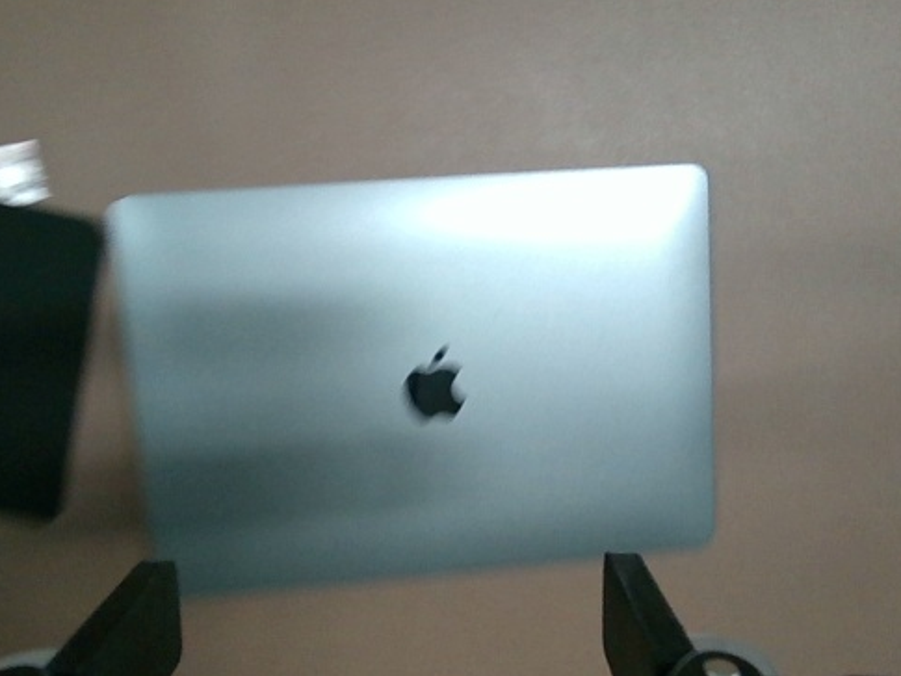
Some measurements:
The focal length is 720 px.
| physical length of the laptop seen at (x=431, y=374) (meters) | 0.305 |
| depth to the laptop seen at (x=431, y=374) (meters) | 0.377 |
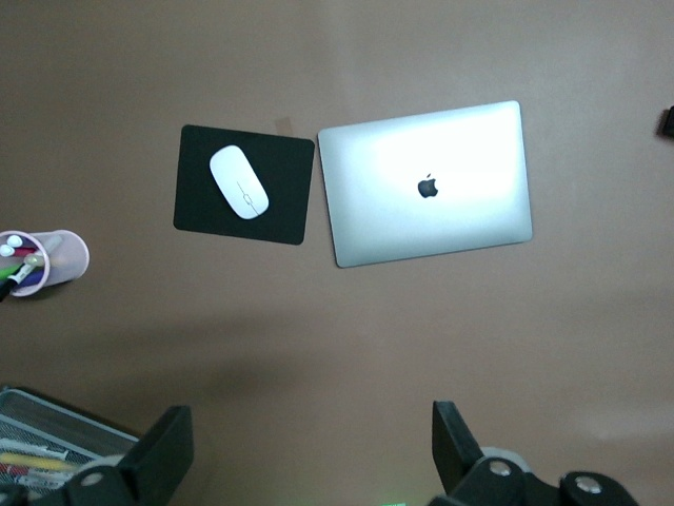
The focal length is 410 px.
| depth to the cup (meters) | 0.606 |
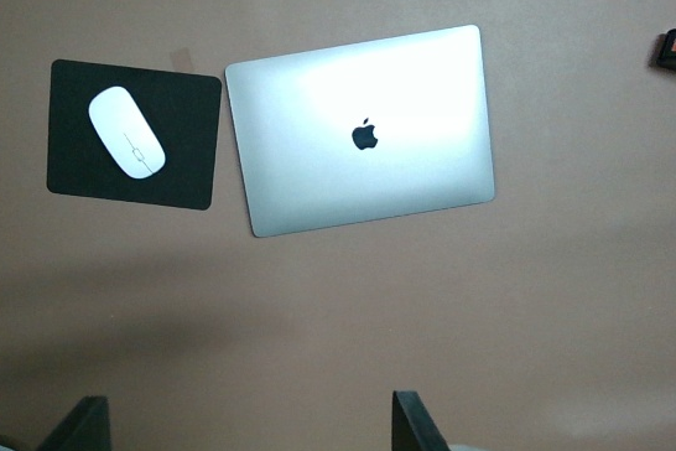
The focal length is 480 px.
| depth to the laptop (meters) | 0.577 |
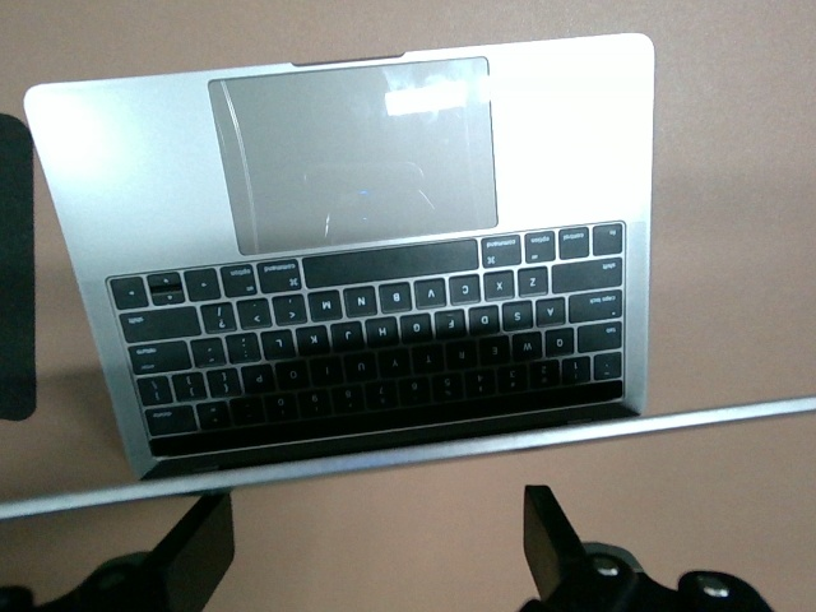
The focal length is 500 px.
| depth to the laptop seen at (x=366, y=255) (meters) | 0.259 |
